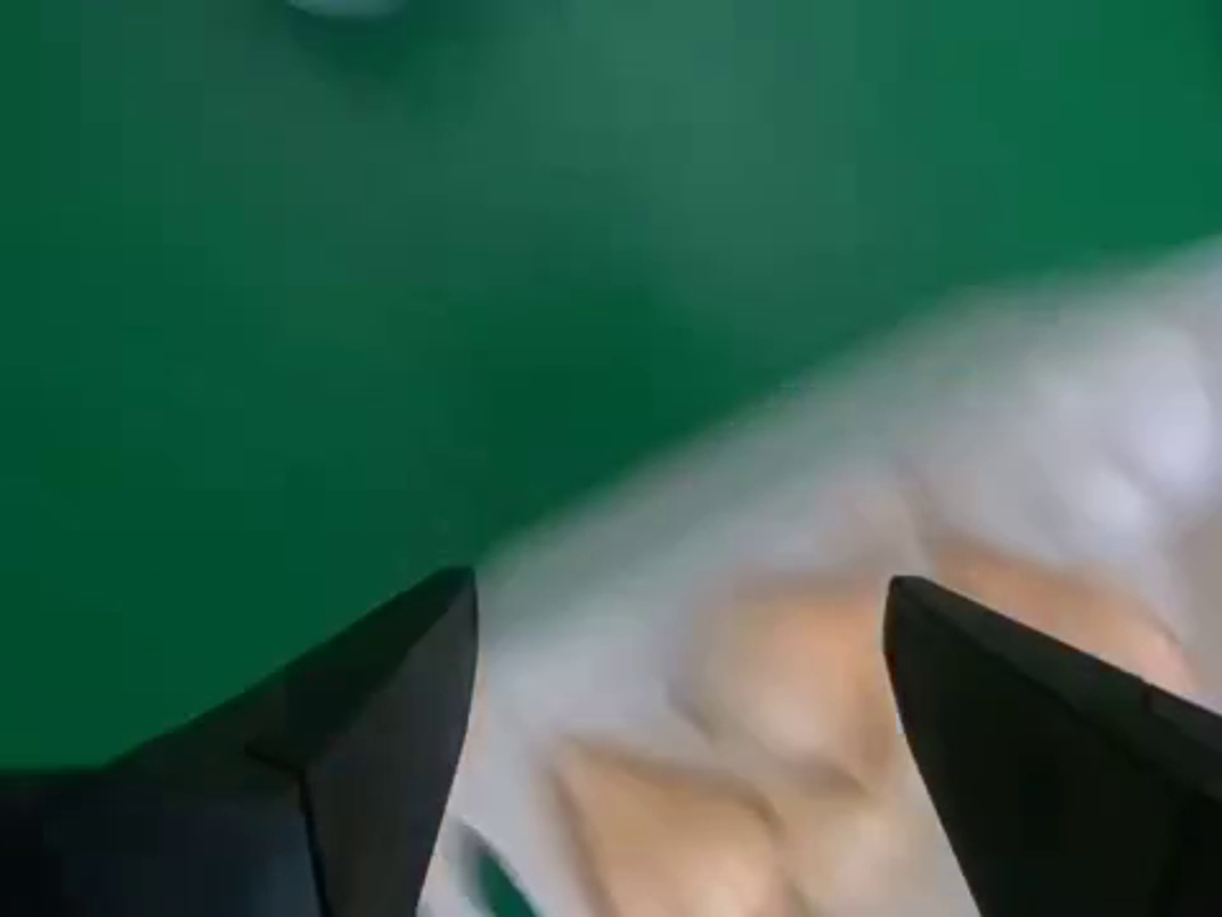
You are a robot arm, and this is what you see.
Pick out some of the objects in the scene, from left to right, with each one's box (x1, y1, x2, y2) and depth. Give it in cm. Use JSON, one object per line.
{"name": "light brown object", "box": [687, 578, 899, 787], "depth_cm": 22.6}
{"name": "light brown object", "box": [764, 782, 911, 914], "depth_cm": 21.5}

